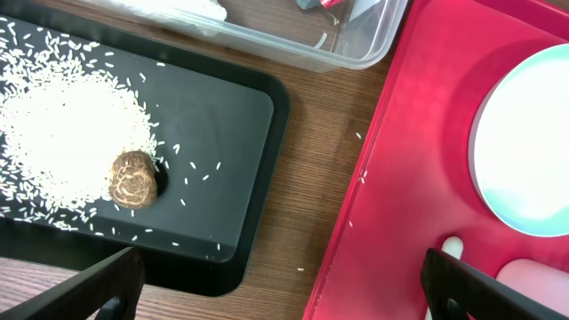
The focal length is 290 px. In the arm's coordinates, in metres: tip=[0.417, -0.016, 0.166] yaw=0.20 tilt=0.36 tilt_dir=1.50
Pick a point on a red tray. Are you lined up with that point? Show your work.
Red tray: pixel (413, 204)
Where the gripper would land: (264, 177)
Gap right in the picture ≈ 0.149 m
Gap up in the picture ≈ -0.030 m
Picture right, in the arm's axes = (cos(yaw), sin(yaw)) = (cos(0.20), sin(0.20)) = (0.980, 0.199)
Picture up, in the arm's axes = (-sin(yaw), cos(yaw)) = (-0.199, 0.980)
Move = gap right × picture right + gap up × picture up = 0.149 × (0.980, 0.199) + (-0.030) × (-0.199, 0.980) = (0.152, 0.000) m
Target = tip + move = (0.417, -0.016) + (0.152, 0.000) = (0.569, -0.016) m
Distance to move = √(0.152² + 0.000²) = 0.152 m
Lined up (within 0.02 m)? 0.152 ≥ 0.02, so no
